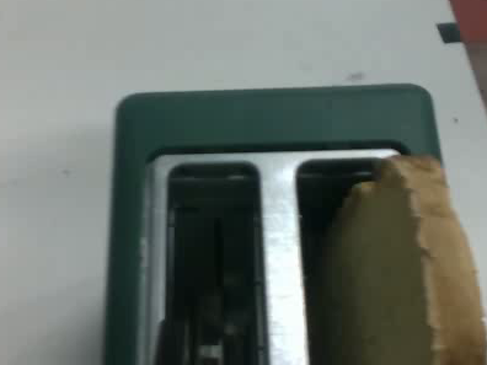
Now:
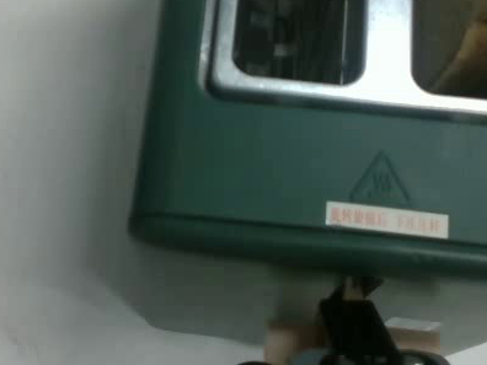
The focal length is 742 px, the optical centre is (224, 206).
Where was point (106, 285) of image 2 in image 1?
out of view
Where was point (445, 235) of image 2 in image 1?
out of view
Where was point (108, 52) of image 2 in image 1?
out of view
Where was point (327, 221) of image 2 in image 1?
out of view
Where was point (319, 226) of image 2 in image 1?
out of view
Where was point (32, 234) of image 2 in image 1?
out of view
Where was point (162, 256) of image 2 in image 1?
out of view
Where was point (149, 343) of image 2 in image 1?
out of view
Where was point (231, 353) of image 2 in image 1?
out of view
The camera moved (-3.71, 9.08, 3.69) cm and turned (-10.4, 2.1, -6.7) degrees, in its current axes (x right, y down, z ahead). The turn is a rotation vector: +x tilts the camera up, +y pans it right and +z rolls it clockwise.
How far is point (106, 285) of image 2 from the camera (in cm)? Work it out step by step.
Match in image 1: out of view, so can't triangulate
Depth by eye ≈ 34.4 cm
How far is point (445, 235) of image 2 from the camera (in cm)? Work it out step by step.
Match in image 1: out of view, so can't triangulate
Depth by eye ≈ 18.3 cm
